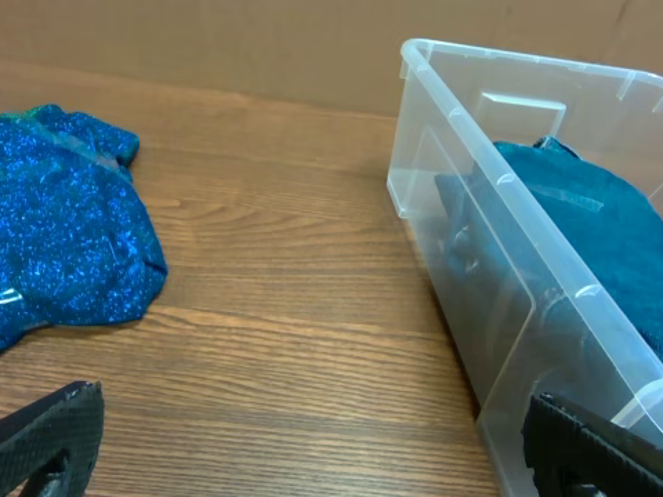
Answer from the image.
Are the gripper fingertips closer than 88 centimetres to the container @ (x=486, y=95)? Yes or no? yes
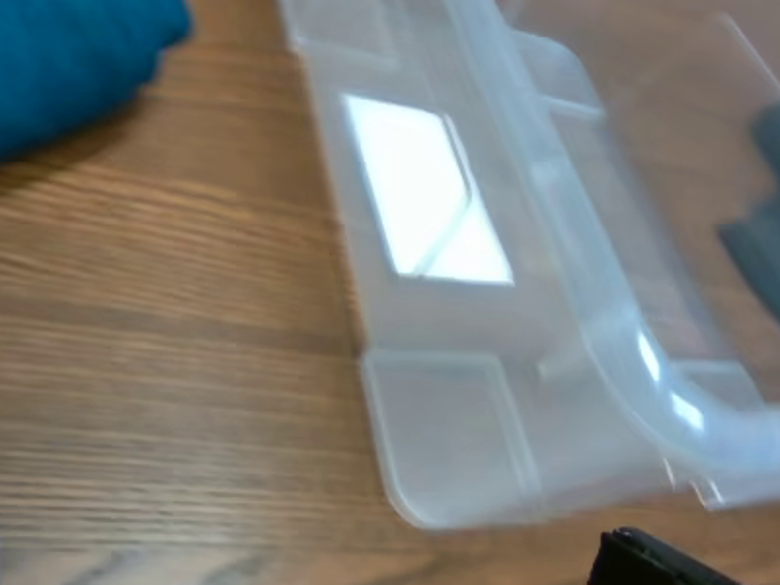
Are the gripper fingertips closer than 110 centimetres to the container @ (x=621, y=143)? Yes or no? yes
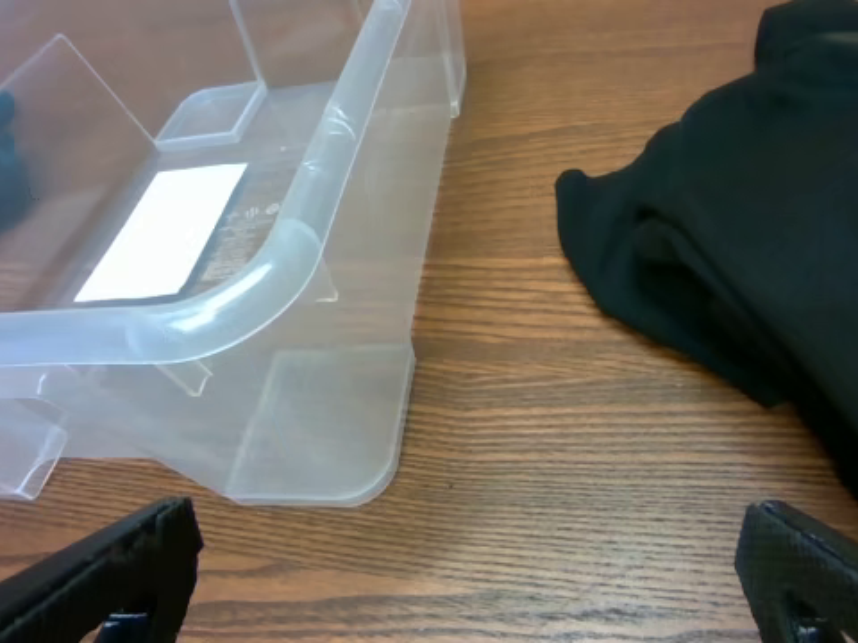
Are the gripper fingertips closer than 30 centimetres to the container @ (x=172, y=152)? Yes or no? no
